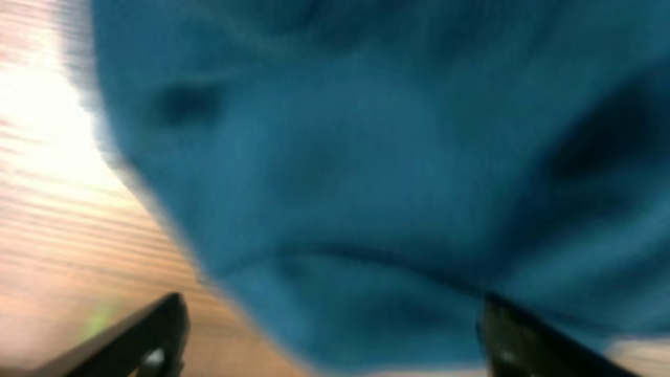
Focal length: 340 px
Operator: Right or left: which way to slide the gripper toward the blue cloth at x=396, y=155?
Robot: right
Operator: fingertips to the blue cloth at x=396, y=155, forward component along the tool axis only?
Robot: 1.7 in
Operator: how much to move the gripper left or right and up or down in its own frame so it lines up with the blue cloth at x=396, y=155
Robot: 0.9 in right, 1.2 in up
